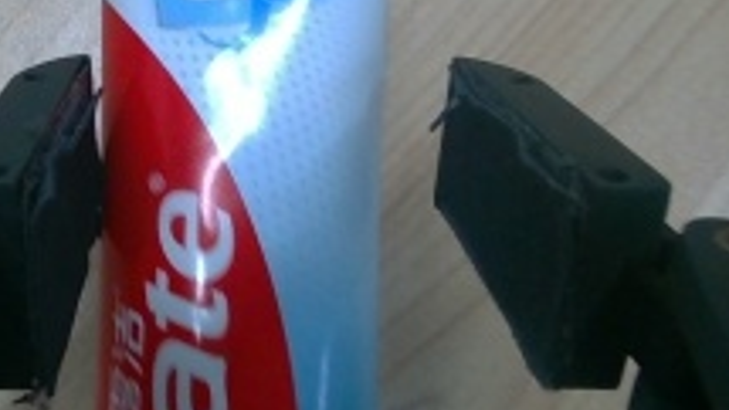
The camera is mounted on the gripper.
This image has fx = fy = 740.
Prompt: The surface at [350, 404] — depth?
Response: About 9.1 cm

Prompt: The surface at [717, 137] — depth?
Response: About 14.4 cm

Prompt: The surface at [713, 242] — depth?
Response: About 7.8 cm

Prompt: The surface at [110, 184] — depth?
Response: About 9.0 cm

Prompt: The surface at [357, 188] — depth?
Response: About 10.4 cm

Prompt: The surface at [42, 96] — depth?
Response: About 8.3 cm

